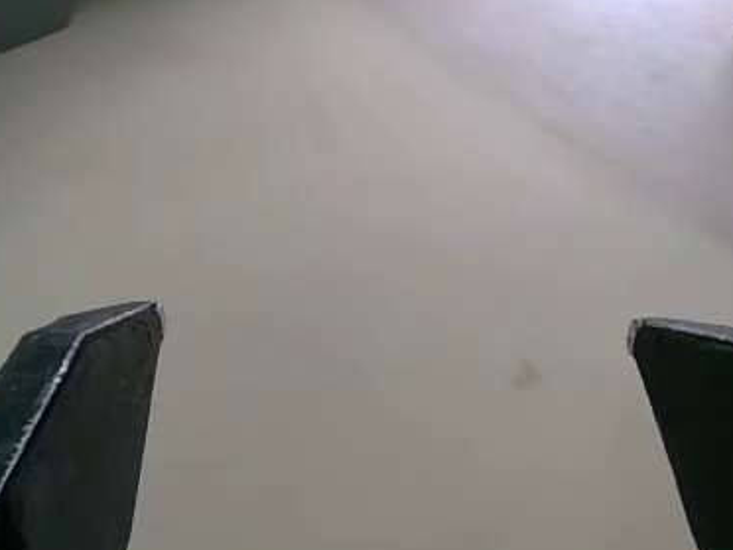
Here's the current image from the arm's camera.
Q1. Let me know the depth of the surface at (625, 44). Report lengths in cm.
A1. 36

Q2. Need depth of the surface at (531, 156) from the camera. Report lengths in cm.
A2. 30

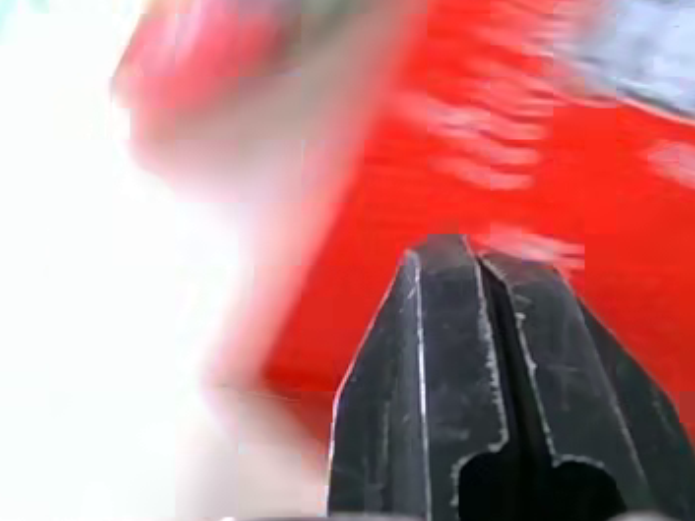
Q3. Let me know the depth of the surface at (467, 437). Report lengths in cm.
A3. 6

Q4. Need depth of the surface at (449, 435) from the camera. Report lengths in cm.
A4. 6

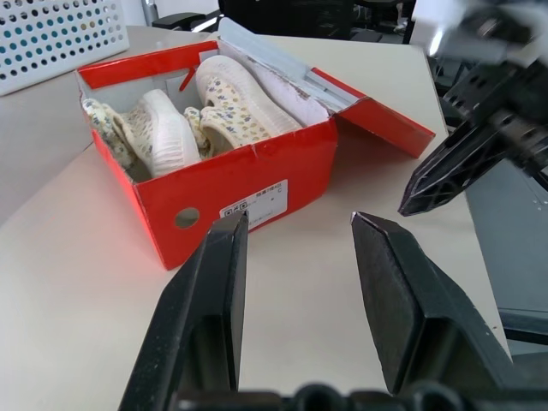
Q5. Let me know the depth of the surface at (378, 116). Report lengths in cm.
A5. 24

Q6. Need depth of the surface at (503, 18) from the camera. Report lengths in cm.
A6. 14

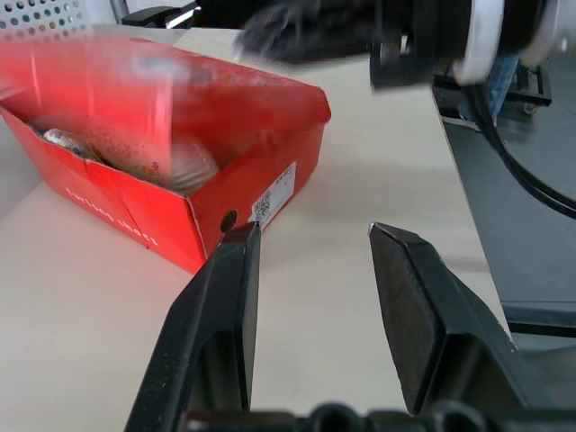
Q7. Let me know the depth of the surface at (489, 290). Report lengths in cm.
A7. 22

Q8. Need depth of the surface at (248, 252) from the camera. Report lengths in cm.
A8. 8

